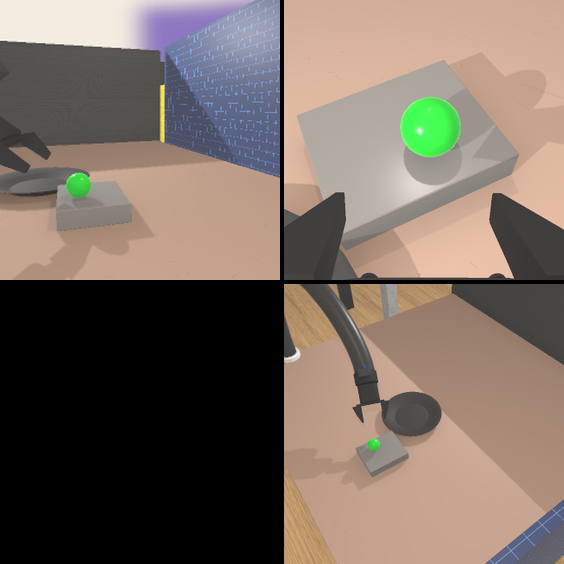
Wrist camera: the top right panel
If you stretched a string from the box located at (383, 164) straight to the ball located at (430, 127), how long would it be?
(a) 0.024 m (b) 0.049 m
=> b
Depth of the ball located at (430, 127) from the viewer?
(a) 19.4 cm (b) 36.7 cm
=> a
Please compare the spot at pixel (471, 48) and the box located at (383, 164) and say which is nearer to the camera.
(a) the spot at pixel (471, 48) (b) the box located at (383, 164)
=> b
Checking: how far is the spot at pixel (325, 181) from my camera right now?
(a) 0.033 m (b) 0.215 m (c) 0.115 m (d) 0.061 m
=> b
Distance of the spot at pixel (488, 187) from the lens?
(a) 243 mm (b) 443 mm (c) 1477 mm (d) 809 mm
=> a
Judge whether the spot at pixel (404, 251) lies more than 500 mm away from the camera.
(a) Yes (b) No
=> b
